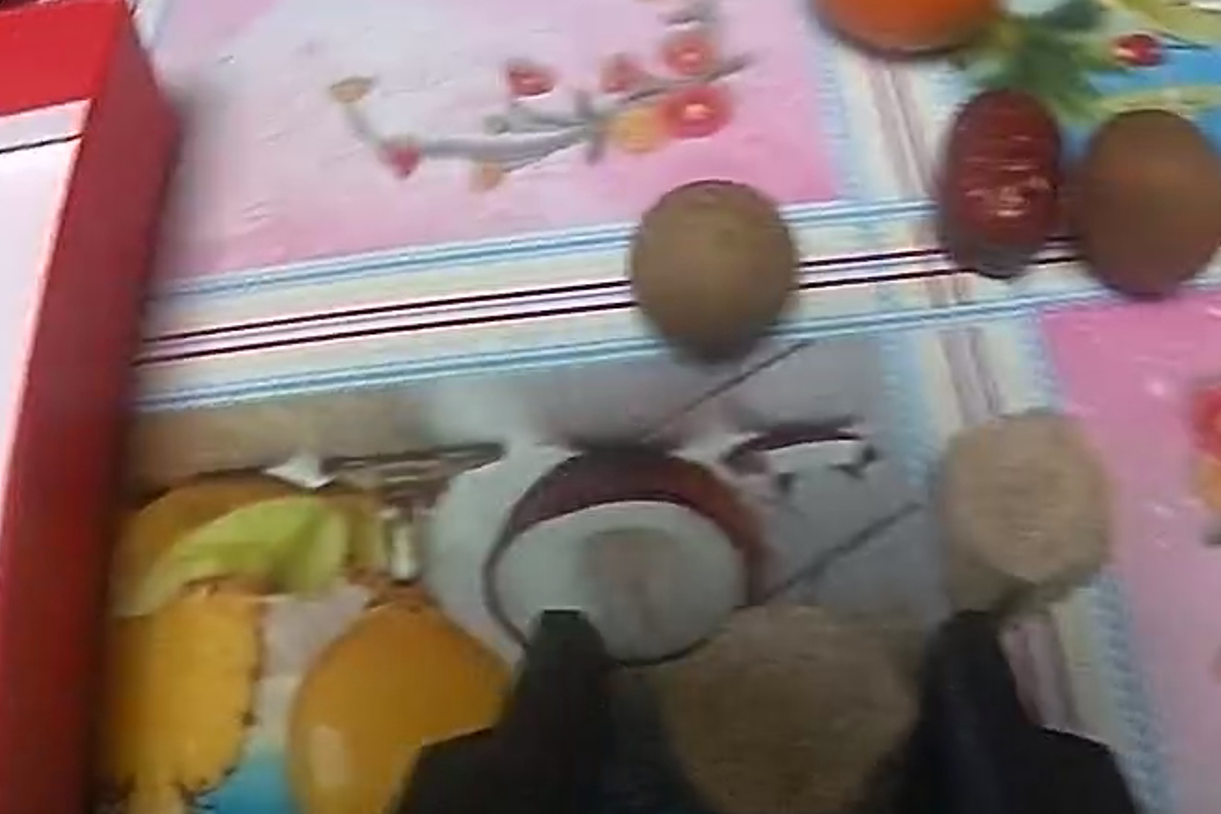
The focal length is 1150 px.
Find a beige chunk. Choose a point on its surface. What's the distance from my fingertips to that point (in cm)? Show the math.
Where the fingertips would meet: at (765, 646), depth ~ 13.1 cm
Beige chunk: at (1021, 495), depth ~ 12.7 cm
Ahead = object depth - fingertip depth = 12.7 - 13.1 = -0.4 cm
Right of the fingertips ~ 2.9 cm
Down from the fingertips ~ -1.8 cm
Straight-line distance = sqrt(ahead**2 + right**2 + down**2) = sqrt((-0.4)**2 + 2.9**2 + (-1.8)**2) = 3.4 cm
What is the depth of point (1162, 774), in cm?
12.2
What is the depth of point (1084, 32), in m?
0.194
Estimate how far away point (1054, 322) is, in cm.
15.8
